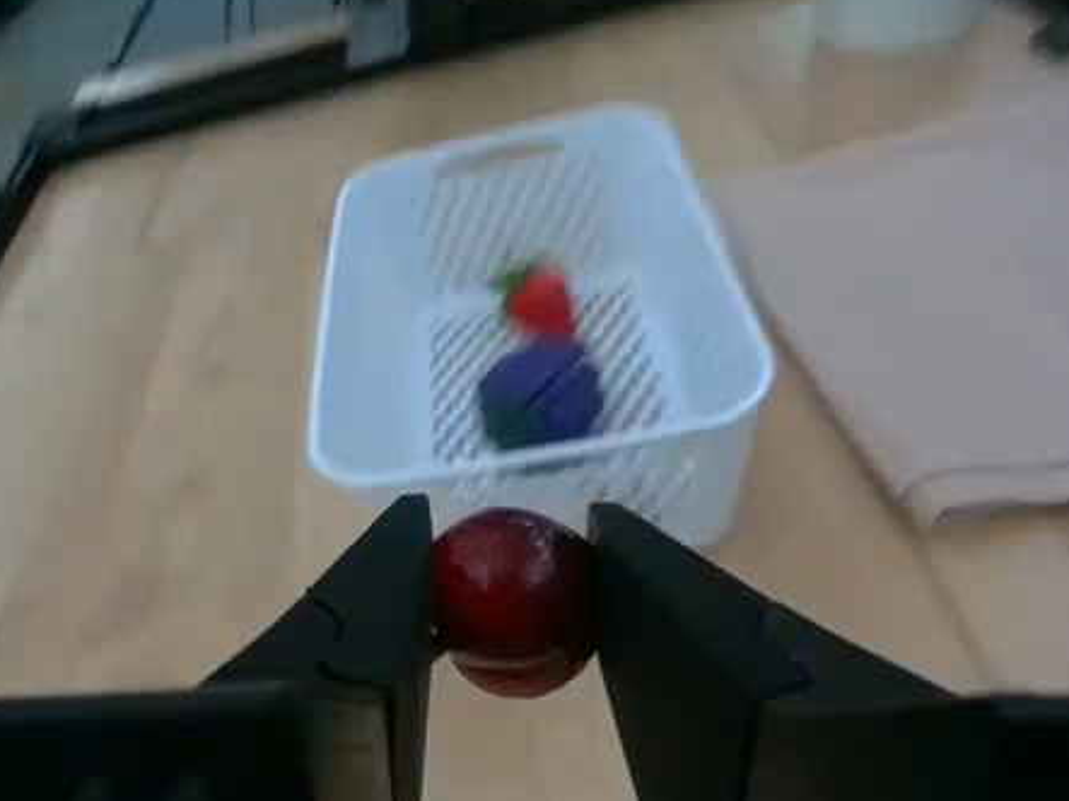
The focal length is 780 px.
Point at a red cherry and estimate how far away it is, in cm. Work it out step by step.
Location: (510, 558)
Edge pixels: (510, 509), (515, 695)
Apparent size = √((515 − 510)² + (695 − 509)²) = 186 px
Physical size ≈ 2.2 cm
Depth = focal length × physical size / apparent size = 780 × 2.2 / 186 = 9.2 cm
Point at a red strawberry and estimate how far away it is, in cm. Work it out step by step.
Location: (536, 300)
Edge pixels: (505, 310), (571, 298)
Apparent size = √((571 − 505)² + (310 − 298)²) = 67 px
Physical size ≈ 3.1 cm
Depth = focal length × physical size / apparent size = 780 × 3.1 / 67 = 36.1 cm
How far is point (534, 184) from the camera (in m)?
0.363
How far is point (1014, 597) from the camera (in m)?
0.248
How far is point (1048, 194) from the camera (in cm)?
36.0
